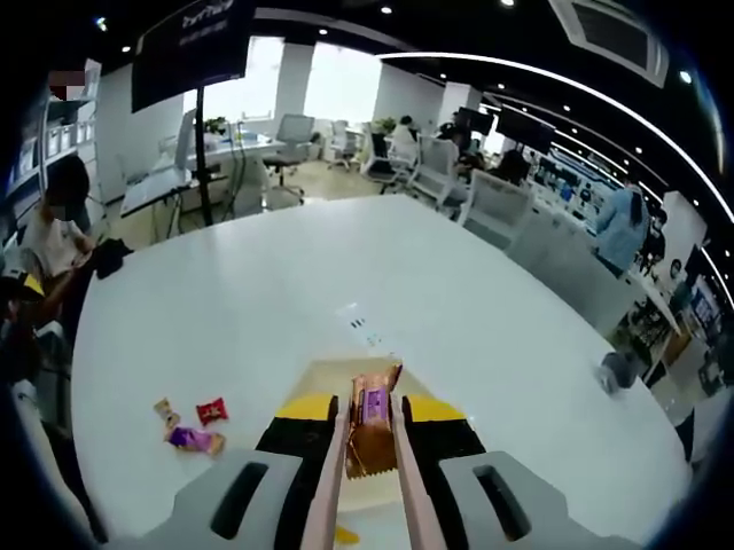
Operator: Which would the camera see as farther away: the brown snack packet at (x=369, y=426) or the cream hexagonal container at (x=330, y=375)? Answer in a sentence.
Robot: I think the cream hexagonal container.
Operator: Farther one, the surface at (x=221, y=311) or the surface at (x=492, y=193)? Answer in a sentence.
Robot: The surface at (x=492, y=193) is deeper.
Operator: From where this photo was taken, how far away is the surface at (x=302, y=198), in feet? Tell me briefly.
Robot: About 8.3 ft.
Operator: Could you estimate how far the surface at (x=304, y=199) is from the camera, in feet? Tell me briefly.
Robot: Maybe 8.9 ft.
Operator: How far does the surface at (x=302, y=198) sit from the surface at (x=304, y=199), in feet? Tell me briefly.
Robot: approx 0.6 ft
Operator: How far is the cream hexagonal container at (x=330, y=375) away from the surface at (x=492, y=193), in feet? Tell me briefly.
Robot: Around 5.2 ft.
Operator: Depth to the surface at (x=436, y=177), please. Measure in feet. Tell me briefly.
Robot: Approximately 6.3 ft.
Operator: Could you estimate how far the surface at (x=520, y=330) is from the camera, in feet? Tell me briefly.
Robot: Approximately 1.5 ft.
